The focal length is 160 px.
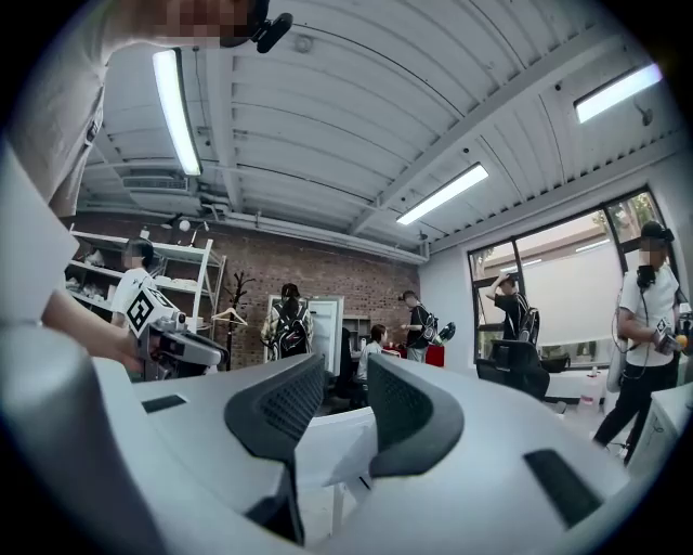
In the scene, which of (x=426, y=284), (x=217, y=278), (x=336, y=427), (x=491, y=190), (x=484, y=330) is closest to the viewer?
(x=336, y=427)

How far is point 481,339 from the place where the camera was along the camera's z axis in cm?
250.4

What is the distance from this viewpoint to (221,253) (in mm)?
2176

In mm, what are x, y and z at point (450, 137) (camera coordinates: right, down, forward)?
(924, -1234, 1048)

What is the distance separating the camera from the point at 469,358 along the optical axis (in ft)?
8.042

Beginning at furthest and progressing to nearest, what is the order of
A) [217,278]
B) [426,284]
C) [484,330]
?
1. [426,284]
2. [484,330]
3. [217,278]

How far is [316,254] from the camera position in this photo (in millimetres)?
2828

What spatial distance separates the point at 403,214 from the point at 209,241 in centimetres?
236.5

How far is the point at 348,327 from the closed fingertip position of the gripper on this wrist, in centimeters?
273.9

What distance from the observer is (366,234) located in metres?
3.233

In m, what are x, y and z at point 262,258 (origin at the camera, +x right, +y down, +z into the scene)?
(-1.345, -0.275, 2.434)

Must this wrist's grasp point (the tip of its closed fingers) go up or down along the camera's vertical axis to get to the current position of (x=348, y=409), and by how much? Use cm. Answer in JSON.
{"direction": "down", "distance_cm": 168.6}

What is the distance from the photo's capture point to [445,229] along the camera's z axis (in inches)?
110.48

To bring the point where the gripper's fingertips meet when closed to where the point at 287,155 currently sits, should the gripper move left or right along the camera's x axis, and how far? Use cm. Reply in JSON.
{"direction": "left", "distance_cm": 65.4}

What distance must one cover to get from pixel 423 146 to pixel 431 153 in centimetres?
12.7

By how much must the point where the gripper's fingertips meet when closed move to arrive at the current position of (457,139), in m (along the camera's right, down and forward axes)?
(0.950, -1.220, 0.889)

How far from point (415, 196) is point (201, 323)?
3.212 m

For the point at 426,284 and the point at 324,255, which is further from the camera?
the point at 426,284

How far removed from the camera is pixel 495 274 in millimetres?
2410

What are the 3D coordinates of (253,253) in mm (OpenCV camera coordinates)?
(-1481, -361, 2391)

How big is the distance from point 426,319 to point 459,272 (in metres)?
1.517

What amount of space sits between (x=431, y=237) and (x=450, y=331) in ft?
6.568

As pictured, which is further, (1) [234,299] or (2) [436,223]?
(2) [436,223]

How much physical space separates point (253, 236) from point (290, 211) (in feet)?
2.421

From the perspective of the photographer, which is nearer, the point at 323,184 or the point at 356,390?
the point at 356,390

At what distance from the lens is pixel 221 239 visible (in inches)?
86.82

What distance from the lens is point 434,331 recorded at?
2.082 metres
